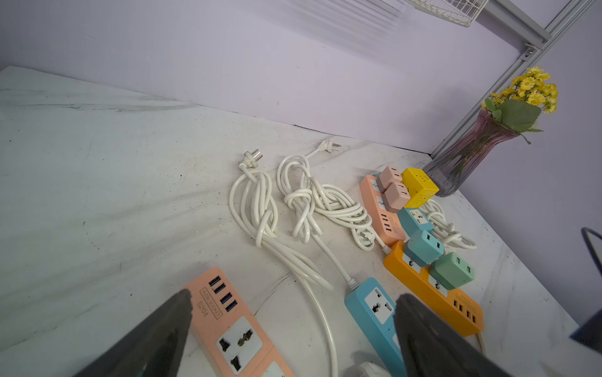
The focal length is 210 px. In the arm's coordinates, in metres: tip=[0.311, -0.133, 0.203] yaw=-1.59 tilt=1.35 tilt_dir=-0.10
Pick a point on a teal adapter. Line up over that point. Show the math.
Teal adapter: pixel (423, 248)
Where the gripper would land: below the picture
Gap right in the picture ≈ 0.264 m
Gap up in the picture ≈ 0.163 m
Picture right, in the arm's axes = (cos(yaw), sin(yaw)) = (cos(-1.59), sin(-1.59)) = (-0.019, -1.000)
Picture up, in the arm's axes = (-sin(yaw), cos(yaw)) = (1.000, -0.019)
Move = gap right × picture right + gap up × picture up = 0.264 × (-0.019, -1.000) + 0.163 × (1.000, -0.019) = (0.158, -0.267) m
Target = tip + move = (0.311, -0.133) + (0.158, -0.267) = (0.469, -0.400) m
Distance to move = √(0.158² + (-0.267)²) = 0.310 m
Lined up before moving (within 0.02 m)? 0.310 ≥ 0.02, so no
